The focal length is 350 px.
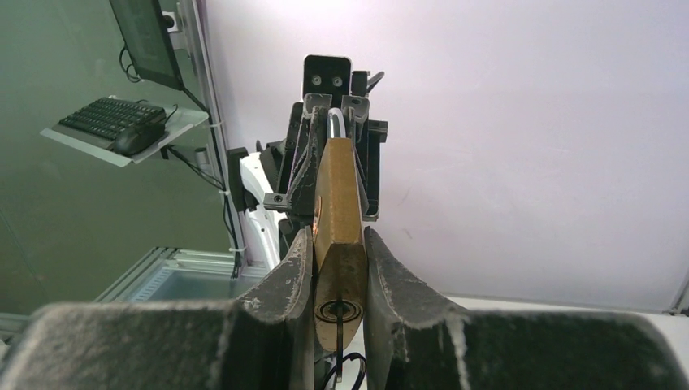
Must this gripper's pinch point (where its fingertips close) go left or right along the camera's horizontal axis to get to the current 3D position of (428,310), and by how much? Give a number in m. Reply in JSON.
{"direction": "right", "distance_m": 0.017}

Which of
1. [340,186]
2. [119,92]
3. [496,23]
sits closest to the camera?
[340,186]

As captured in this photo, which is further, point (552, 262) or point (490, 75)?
point (552, 262)

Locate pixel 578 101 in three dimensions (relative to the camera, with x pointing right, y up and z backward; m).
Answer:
(0.415, 0.168, -0.624)

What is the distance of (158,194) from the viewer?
49.11 inches

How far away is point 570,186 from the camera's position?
693 millimetres

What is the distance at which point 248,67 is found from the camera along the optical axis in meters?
0.698

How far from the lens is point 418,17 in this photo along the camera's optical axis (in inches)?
23.97

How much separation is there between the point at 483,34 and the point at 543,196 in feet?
1.125

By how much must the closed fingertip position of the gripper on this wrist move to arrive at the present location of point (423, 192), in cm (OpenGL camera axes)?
(16.6, 2.2, -60.7)

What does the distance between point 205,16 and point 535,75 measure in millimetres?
619

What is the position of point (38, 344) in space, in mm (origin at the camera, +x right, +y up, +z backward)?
(-29, -14, -32)

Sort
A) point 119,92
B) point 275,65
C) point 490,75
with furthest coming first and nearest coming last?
point 119,92, point 275,65, point 490,75

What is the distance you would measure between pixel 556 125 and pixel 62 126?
1.077 metres

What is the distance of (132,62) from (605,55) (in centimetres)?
93.5

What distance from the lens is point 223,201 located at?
810mm

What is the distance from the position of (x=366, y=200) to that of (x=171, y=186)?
1190mm

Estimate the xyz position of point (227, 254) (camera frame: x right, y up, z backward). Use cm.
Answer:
(-32.5, -16.0, -94.3)

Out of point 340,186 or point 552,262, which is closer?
point 340,186

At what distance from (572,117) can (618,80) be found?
3.46 inches

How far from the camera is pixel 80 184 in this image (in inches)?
48.74

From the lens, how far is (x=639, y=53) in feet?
1.888

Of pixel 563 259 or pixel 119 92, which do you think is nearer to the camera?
pixel 563 259

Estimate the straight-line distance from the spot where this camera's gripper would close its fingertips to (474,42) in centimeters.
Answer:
58.7

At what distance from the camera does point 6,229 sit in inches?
53.66

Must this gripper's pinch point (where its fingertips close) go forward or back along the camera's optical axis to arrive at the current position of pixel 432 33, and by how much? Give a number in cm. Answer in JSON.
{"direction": "forward", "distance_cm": 46.7}

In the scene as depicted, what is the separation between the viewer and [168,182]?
121.8cm
